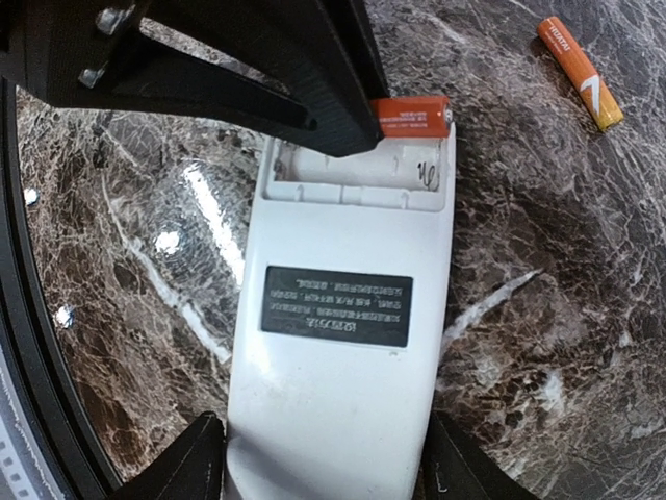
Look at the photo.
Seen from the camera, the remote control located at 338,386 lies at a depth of 8.3 cm.
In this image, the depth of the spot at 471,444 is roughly 7.2 cm.
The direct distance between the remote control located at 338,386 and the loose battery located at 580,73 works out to 12.2 cm.
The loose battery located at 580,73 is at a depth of 8.6 cm.
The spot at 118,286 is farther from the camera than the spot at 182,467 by 5.9 cm.
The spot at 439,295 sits 8.1 cm from the camera.
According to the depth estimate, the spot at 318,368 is 8.5 cm from the camera.
